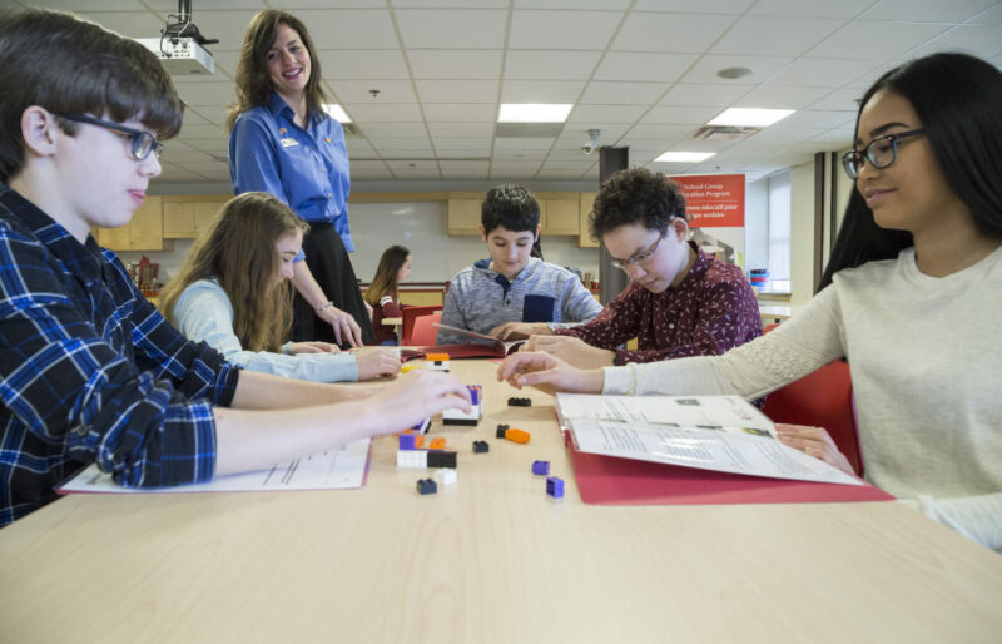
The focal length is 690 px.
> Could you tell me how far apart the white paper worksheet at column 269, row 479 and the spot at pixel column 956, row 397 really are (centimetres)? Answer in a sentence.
The vector from the white paper worksheet at column 269, row 479 to the spot at pixel column 956, row 397 has a length of 71.6 centimeters.
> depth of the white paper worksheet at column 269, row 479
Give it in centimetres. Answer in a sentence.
The range from the camera to the white paper worksheet at column 269, row 479 is 62.9 centimeters.
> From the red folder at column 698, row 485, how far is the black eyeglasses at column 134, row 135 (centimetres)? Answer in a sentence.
The actual distance between the red folder at column 698, row 485 and the black eyeglasses at column 134, row 135 is close to 64.4 centimeters.
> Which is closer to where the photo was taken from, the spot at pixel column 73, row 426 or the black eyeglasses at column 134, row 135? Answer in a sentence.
Between the spot at pixel column 73, row 426 and the black eyeglasses at column 134, row 135, the lens is nearest to the spot at pixel column 73, row 426.
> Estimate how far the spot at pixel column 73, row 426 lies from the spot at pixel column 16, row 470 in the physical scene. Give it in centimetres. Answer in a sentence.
Measured in 3D, the distance from the spot at pixel column 16, row 470 to the spot at pixel column 73, row 426 is 12.0 centimeters.
